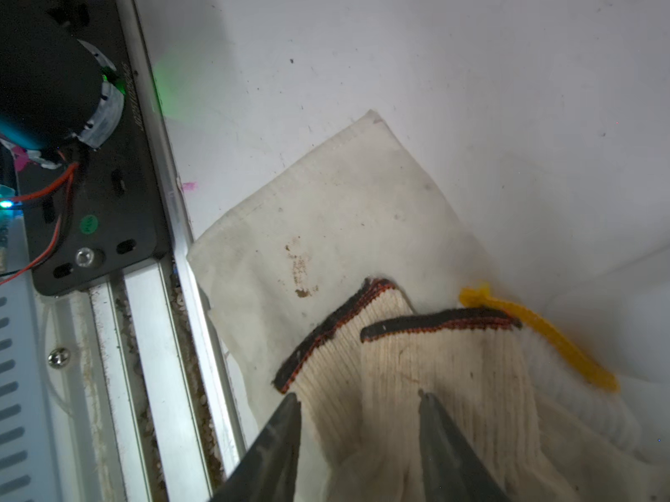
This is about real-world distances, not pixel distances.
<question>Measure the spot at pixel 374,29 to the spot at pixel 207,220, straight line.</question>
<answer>About 151 mm</answer>
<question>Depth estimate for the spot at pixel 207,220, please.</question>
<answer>About 167 mm</answer>
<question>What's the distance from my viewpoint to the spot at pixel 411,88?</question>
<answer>About 168 mm</answer>
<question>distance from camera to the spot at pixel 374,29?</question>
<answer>About 177 mm</answer>
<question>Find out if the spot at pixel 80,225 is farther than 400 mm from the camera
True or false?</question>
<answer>False</answer>
